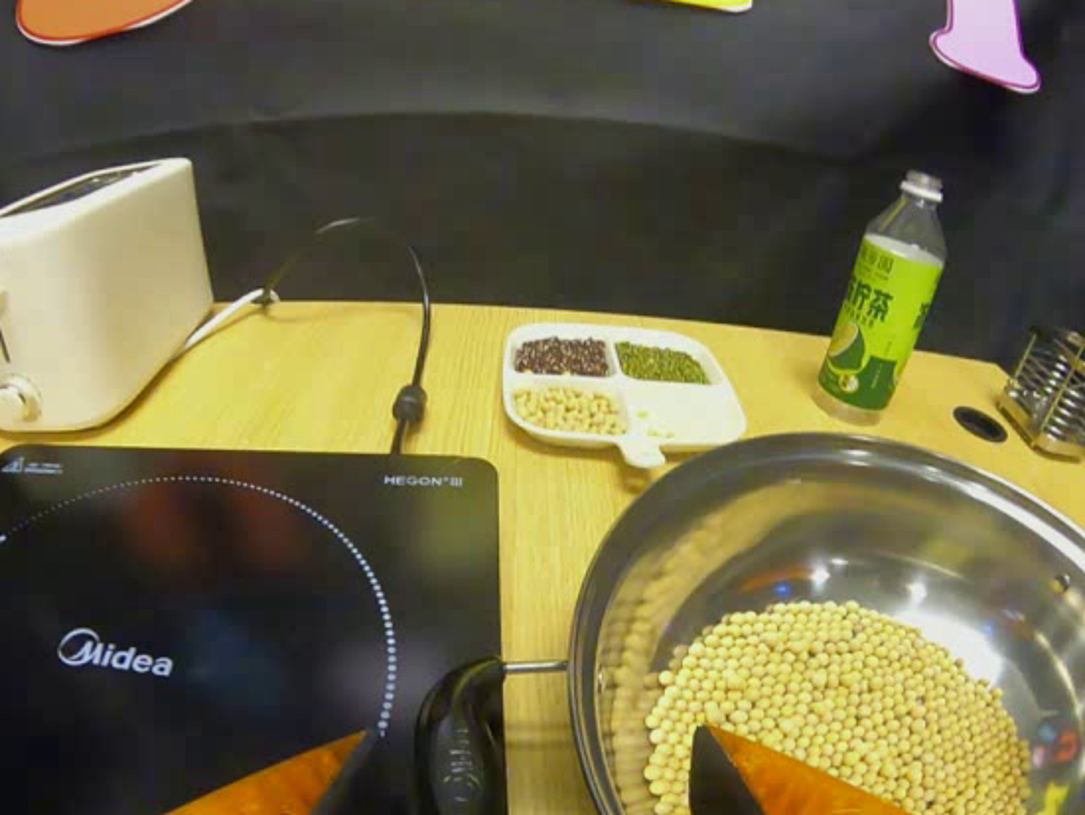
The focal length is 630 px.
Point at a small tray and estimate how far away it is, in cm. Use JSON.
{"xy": [683, 415], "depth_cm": 39.5}
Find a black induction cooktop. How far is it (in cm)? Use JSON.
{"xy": [174, 612], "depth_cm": 19.1}
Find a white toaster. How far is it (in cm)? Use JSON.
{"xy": [77, 287], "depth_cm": 28.2}
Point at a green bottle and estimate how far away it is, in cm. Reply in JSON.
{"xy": [902, 253], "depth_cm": 35.0}
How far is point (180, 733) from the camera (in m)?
0.15
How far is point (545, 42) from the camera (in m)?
0.45
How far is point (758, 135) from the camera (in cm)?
50.8
